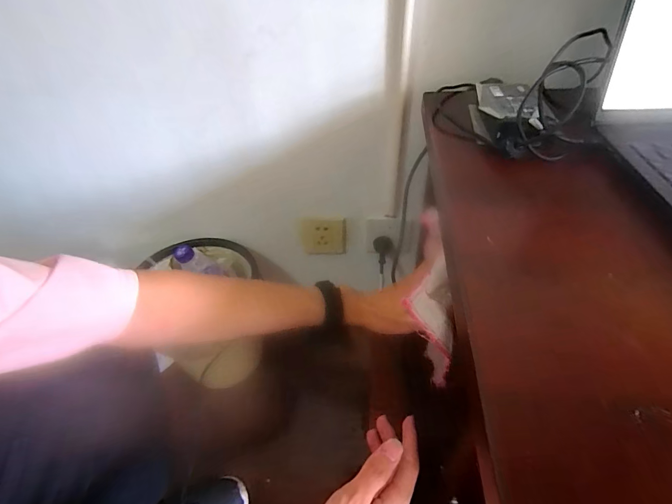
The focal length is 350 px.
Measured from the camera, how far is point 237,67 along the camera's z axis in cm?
54.7

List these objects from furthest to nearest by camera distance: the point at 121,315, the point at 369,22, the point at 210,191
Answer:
the point at 210,191 → the point at 369,22 → the point at 121,315

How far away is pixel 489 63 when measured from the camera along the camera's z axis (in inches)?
20.61

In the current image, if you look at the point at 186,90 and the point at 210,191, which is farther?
the point at 210,191

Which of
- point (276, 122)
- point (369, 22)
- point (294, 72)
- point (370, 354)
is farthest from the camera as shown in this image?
point (370, 354)

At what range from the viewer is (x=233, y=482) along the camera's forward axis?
2.066 ft

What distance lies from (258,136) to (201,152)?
0.436 ft

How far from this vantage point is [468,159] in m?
0.394

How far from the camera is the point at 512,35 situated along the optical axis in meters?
0.497

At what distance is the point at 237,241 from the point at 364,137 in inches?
13.71

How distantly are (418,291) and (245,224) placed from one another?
42.7cm

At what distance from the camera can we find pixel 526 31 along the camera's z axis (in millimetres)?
490

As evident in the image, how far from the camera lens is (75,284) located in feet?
0.932

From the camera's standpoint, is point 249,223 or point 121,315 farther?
point 249,223

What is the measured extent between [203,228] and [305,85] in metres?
0.374

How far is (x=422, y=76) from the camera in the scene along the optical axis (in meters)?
0.529

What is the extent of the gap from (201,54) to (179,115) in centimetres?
12.7

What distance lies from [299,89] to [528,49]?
0.333 meters

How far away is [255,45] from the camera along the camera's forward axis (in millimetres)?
509

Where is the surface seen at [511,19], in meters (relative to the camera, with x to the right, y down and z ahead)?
(0.242, -0.321, 0.488)

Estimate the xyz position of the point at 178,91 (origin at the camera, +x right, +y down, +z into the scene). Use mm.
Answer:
(-272, -277, 611)

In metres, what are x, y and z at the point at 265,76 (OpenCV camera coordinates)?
(-0.107, -0.268, 0.538)
